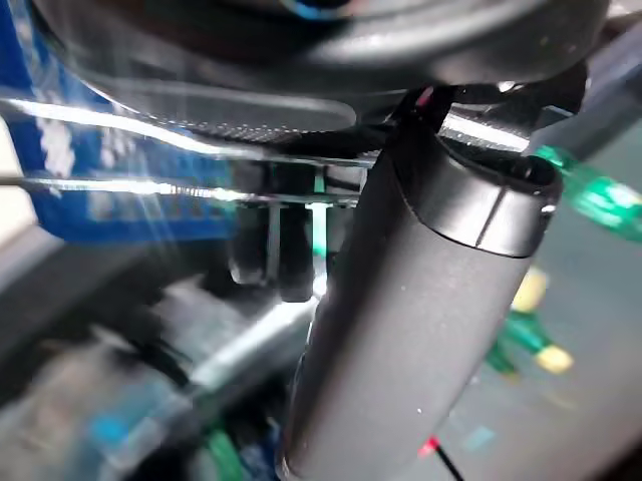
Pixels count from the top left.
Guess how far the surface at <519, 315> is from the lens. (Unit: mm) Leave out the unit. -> 448
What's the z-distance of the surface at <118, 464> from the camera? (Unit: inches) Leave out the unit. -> 20.7
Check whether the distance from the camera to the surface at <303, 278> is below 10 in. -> yep
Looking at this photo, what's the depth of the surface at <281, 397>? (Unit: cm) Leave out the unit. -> 66.5
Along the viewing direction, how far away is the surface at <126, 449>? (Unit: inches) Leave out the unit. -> 20.0
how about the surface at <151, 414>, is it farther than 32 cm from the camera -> yep
